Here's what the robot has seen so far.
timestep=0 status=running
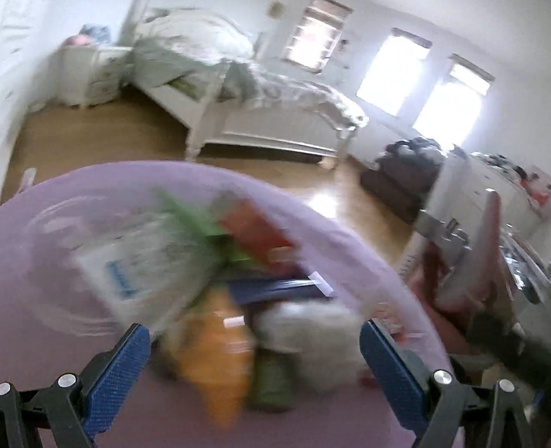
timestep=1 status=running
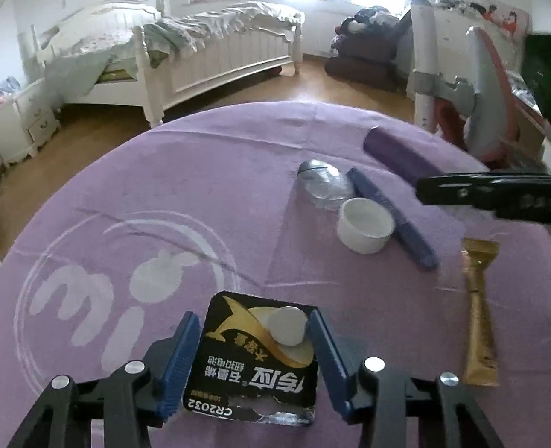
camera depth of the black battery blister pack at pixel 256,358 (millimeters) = 103
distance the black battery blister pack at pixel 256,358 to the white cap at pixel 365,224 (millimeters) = 115
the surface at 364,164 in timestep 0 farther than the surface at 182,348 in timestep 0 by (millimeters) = 3515
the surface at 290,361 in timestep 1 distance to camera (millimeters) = 104
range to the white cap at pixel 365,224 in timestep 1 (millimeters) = 174
